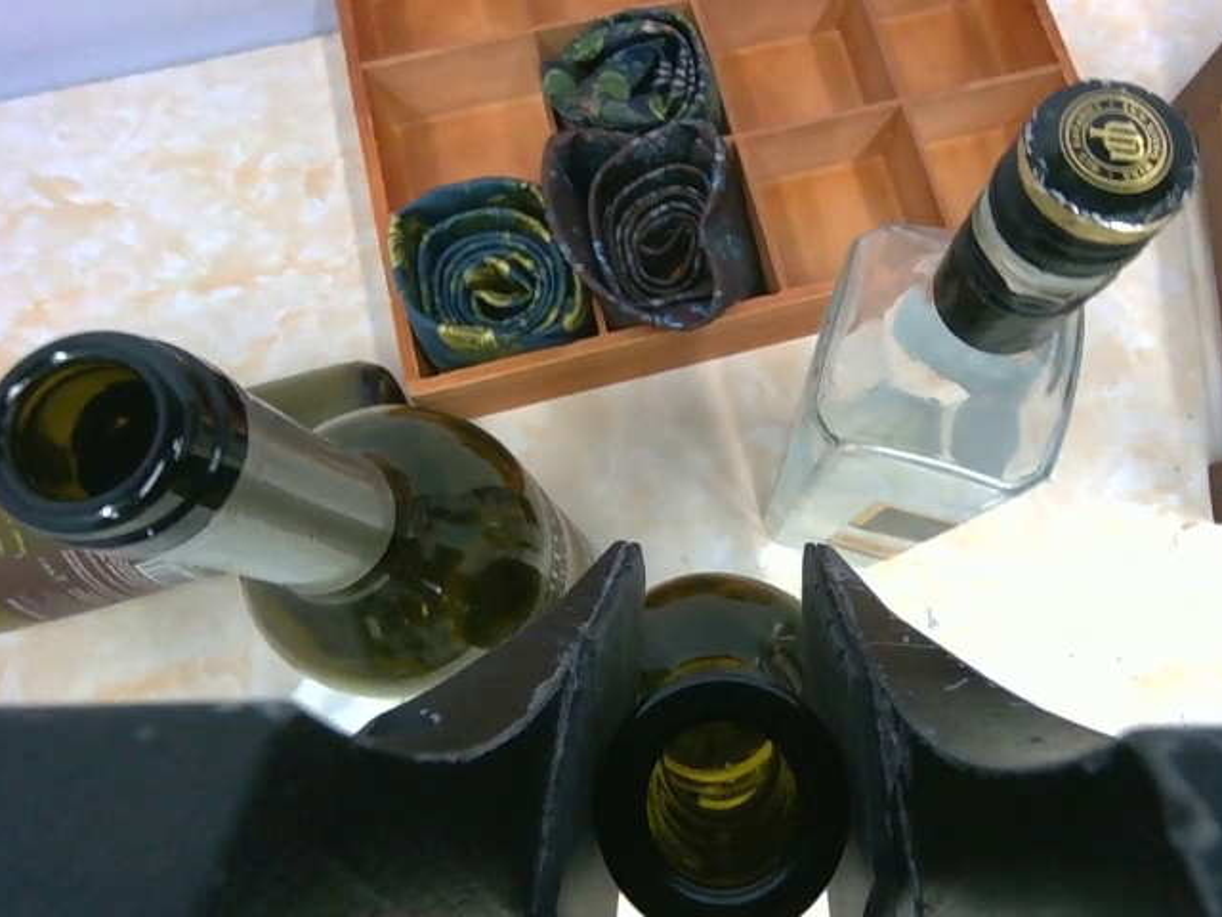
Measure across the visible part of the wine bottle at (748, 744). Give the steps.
Physical size ≈ 2.6 cm
Endpoints: (614, 743), (836, 746)
Apparent size = √((836 − 614)² + (746 − 743)²) = 222 px
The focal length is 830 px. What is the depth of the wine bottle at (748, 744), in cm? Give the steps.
Distance from the camera = focal length × physical size / apparent size = 830 × 2.6 / 222 = 9.7 cm
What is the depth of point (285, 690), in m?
0.368
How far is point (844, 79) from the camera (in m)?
0.449
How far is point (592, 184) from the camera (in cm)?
36.4
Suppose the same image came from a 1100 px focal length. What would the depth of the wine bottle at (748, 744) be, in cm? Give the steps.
Distance from the camera = focal length × physical size / apparent size = 1100 × 2.6 / 222 = 12.9 cm
